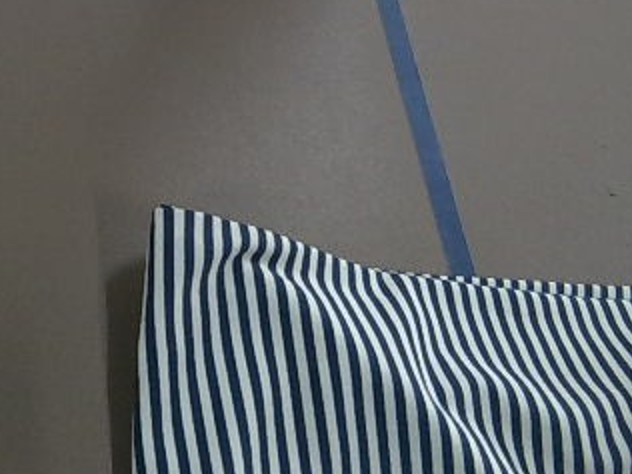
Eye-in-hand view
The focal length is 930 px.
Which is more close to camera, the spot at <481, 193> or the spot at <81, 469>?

the spot at <81, 469>

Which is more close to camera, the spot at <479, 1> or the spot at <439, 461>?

the spot at <439, 461>

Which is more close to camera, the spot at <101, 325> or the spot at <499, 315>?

the spot at <101, 325>

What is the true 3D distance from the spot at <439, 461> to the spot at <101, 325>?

11.2 cm

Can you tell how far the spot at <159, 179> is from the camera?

31.4 cm

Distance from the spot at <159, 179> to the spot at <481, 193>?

12.2 cm

